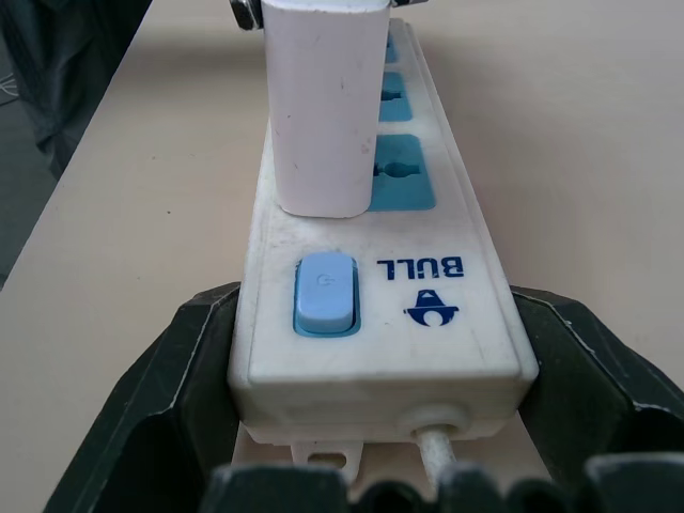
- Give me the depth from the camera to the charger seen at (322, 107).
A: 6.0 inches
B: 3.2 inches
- B
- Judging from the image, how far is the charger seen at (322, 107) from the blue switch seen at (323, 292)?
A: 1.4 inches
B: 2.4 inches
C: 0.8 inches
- A
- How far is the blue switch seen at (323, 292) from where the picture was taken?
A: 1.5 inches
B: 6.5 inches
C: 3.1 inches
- C
